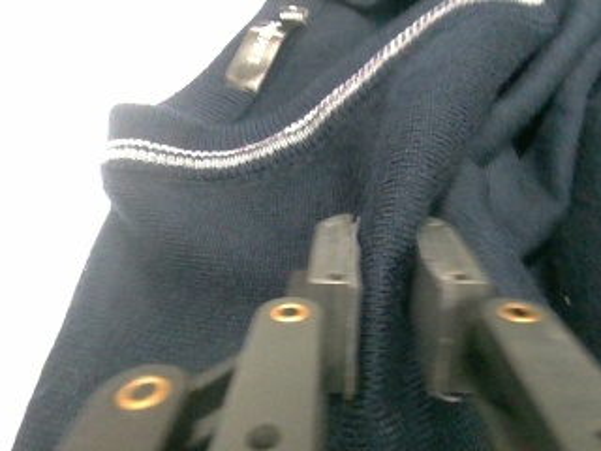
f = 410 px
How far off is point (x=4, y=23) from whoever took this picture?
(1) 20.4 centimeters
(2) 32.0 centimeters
(1)
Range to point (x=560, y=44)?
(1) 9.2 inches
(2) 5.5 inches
(2)
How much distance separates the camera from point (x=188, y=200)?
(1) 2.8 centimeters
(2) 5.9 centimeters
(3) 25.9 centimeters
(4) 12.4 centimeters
(4)
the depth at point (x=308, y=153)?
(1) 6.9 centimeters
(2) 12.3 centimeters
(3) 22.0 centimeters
(2)
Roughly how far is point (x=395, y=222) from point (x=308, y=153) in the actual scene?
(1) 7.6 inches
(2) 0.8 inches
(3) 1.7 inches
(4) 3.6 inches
(3)
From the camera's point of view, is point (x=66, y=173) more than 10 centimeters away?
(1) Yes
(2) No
(1)
